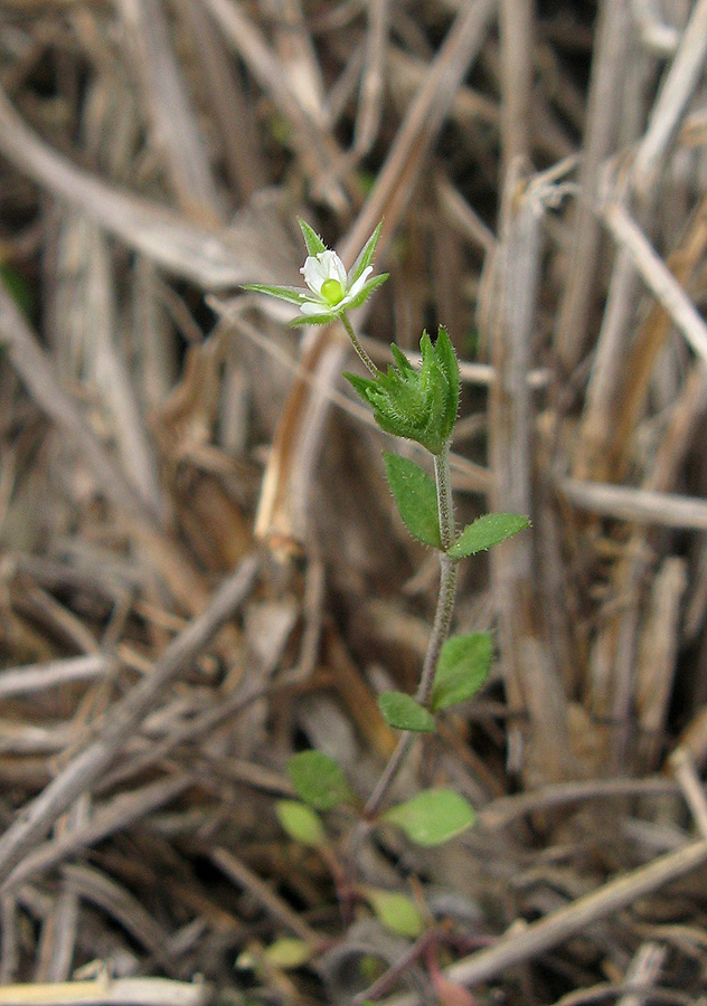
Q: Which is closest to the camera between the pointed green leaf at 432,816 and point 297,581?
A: the pointed green leaf at 432,816
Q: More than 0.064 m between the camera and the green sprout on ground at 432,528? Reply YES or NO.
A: YES
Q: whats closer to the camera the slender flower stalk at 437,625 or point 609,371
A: the slender flower stalk at 437,625
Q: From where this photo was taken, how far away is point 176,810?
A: about 0.127 m
